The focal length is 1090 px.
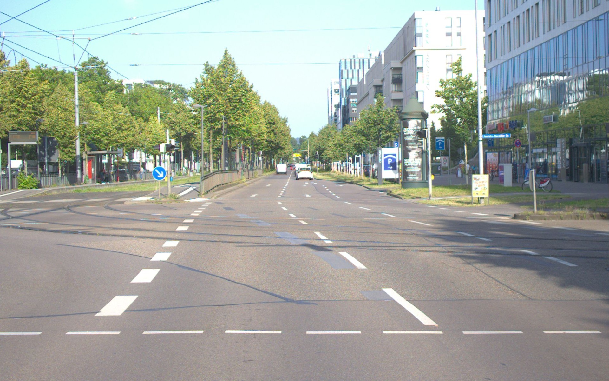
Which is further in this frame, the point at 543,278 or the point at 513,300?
the point at 543,278

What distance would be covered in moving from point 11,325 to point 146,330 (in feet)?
4.43

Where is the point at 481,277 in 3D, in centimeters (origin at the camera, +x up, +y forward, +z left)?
(-117, 1402, -231)

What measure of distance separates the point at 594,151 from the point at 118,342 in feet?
221

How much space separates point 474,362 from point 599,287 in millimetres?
5232

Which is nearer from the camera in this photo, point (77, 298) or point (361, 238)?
point (77, 298)

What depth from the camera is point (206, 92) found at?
2593 inches

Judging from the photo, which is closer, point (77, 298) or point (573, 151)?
point (77, 298)

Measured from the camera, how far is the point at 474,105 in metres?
56.8

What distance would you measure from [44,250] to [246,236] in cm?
462

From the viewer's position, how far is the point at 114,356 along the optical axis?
856cm

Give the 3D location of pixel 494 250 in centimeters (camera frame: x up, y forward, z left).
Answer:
(-106, 1821, -322)

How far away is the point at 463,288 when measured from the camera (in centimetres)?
1297

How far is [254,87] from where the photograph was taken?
251ft

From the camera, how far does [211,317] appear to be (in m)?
10.6

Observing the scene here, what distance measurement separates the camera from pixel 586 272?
14.7 meters

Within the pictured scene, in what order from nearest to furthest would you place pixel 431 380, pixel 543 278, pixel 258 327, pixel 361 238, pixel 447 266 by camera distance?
pixel 431 380, pixel 258 327, pixel 543 278, pixel 447 266, pixel 361 238

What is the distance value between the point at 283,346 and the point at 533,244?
1147 cm

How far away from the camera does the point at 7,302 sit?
38.2 feet

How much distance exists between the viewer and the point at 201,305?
453 inches

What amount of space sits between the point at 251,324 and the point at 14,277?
5.48 meters

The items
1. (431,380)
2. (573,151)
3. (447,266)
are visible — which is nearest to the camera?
(431,380)

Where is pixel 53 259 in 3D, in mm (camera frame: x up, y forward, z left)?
(-1144, 17267, 3959)
